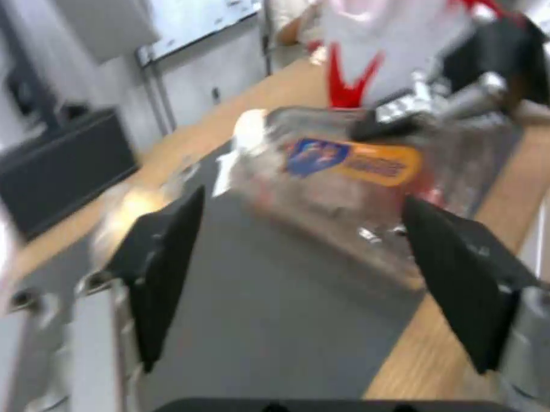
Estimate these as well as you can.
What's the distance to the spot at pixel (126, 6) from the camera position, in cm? 138.5 cm
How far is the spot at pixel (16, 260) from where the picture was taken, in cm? 42.2 cm
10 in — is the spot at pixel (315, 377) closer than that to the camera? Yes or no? Yes
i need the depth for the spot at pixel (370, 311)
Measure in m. 0.187 m
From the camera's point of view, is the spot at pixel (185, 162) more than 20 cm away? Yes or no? Yes
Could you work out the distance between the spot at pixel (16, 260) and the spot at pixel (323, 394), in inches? 18.8 in
